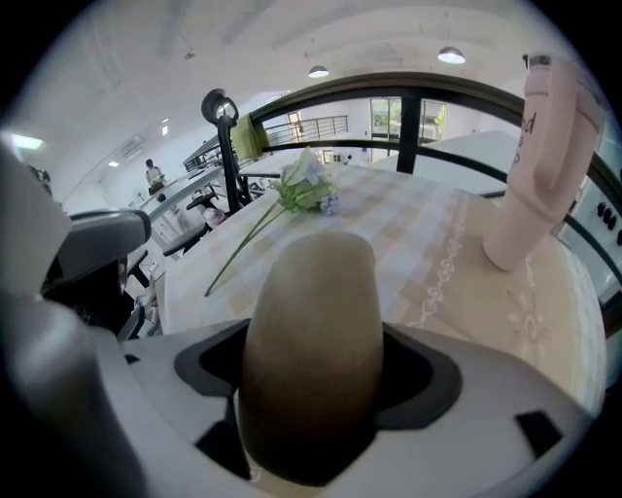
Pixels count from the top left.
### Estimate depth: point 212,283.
19.2 cm

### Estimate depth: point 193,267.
22.7 cm

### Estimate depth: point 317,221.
25.0 cm

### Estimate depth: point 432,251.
16.8 cm

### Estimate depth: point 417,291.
14.0 cm

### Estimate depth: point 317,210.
27.1 cm

